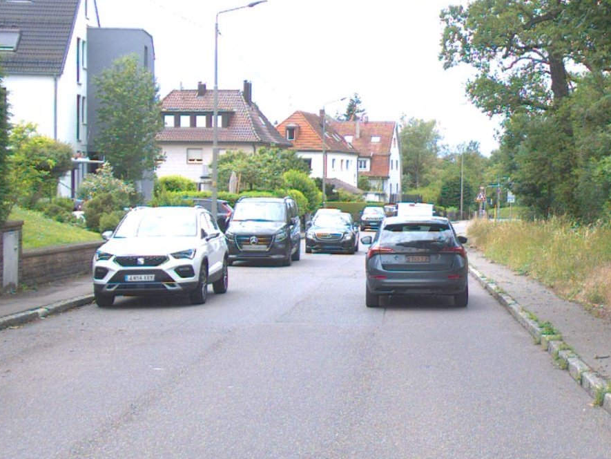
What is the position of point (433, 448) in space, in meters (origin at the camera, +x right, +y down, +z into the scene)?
(0.88, 1.44, 7.64)

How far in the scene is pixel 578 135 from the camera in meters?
47.6

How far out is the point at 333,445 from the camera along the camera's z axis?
25.7ft

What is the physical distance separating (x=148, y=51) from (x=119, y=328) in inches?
1957

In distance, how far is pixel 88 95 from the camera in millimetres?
63211

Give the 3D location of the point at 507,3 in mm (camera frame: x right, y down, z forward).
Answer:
(8263, -8835, 44974)

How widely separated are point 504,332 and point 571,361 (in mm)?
3967

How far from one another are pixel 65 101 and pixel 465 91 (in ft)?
67.3

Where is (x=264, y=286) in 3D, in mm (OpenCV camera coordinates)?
(-904, 1228, 25462)

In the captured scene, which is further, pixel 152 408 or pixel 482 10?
pixel 482 10

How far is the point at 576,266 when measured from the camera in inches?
822

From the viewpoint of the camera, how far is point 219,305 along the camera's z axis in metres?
20.0

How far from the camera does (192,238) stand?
21204 millimetres

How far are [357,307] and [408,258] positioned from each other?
2.23 meters

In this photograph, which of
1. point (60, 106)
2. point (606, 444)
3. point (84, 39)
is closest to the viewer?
point (606, 444)

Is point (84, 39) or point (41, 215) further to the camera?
point (84, 39)

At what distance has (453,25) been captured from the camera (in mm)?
50061

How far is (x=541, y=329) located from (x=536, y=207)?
4306 centimetres

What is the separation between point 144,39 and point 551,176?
85.1 ft

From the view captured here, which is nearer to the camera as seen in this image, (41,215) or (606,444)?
(606,444)

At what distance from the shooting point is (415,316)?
57.9ft

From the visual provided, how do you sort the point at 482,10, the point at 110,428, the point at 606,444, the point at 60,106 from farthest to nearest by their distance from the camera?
the point at 60,106 → the point at 482,10 → the point at 110,428 → the point at 606,444

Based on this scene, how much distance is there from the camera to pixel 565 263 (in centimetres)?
2309
